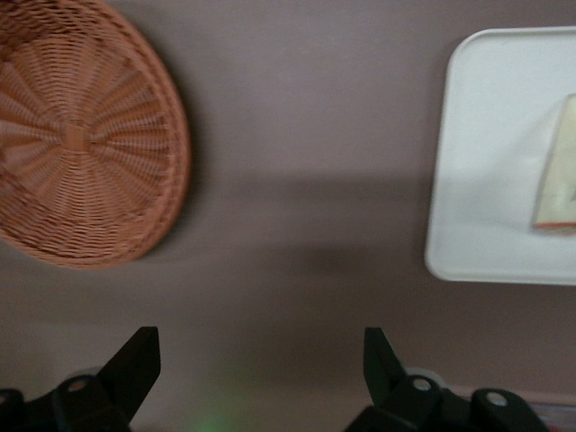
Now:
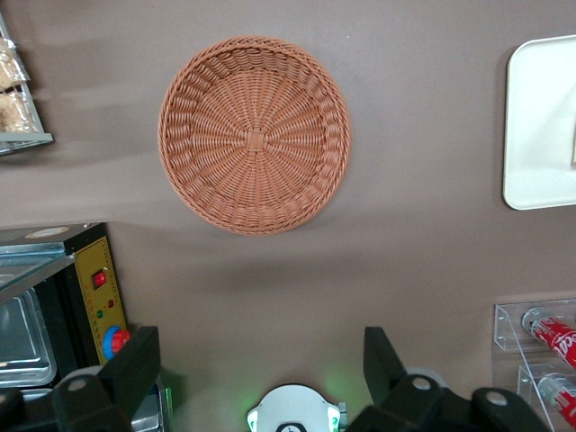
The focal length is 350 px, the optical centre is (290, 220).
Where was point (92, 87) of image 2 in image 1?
out of view
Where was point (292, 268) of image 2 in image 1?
[139, 308]
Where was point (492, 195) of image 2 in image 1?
[411, 251]
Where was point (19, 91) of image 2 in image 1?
out of view
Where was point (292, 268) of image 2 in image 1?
[140, 308]
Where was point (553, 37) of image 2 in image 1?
[526, 28]
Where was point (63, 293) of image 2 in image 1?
out of view
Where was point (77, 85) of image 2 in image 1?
out of view
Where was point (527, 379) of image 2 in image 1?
out of view
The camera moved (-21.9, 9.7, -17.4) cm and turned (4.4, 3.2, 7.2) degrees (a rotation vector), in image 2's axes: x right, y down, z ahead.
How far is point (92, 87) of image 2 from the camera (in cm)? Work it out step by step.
In image 1: out of view, so can't triangulate
Estimated depth ≈ 56.1 cm
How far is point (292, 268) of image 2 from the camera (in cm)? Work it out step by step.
In image 1: (139, 308)
Lens distortion: small
Corrected for the turn = (139, 308) rotated by (-4.4, -3.2, -7.2) degrees = (126, 360)
Shift in x = 126 − 292 = -166 px
Pixels from centre = 126 − 290 = -164 px
Depth = (focal length × move right − pixels from centre × move ahead) / shift = (350 × (-21.9) − (-164) × (-17.4)) / (-166) = (-7665 − 2853.6) / (-166) = -10518.6 / (-166) = 63.4 cm
